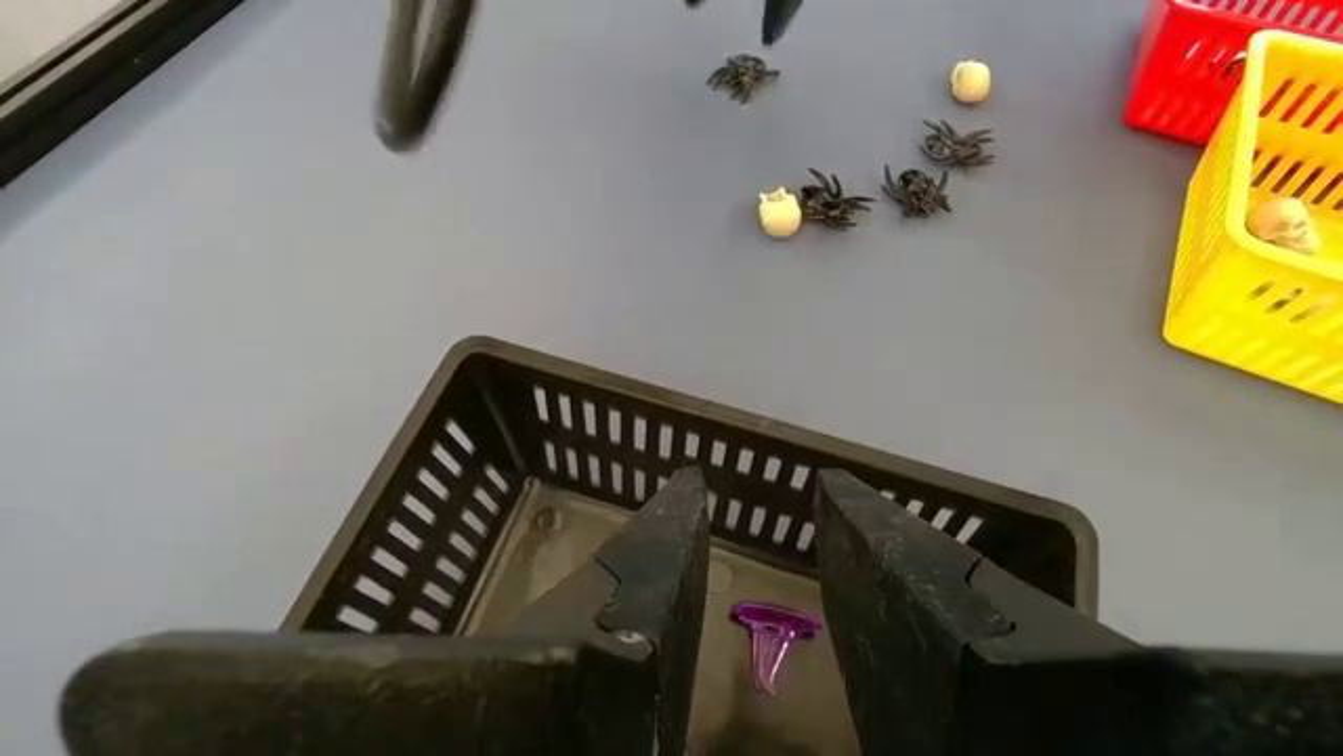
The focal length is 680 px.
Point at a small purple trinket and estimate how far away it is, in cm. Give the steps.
Location: (766, 635)
Endpoints: (728, 611), (788, 654)
Size in pixels = sqrt((788 - 728)**2 + (654 - 611)**2) = 74 px
Physical size ~ 1.9 cm
Distance = focal length * physical size / size in pixels = 680 * 1.9 / 74 = 17.5 cm
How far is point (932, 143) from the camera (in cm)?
28.3
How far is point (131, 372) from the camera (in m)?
0.23
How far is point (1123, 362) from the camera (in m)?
0.23
